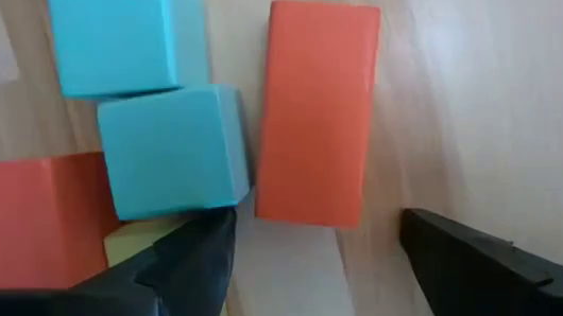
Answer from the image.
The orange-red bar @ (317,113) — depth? 85 millimetres.
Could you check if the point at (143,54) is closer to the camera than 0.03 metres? No
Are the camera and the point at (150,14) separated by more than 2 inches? Yes
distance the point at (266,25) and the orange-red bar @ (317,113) Somewhere around 39 millimetres.
